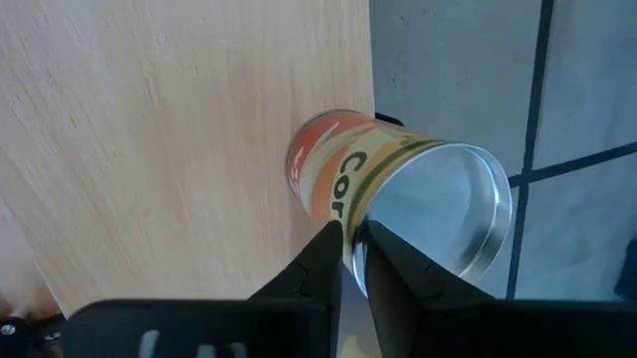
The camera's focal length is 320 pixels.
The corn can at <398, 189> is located 2.6 cm from the end effector's fingertips.
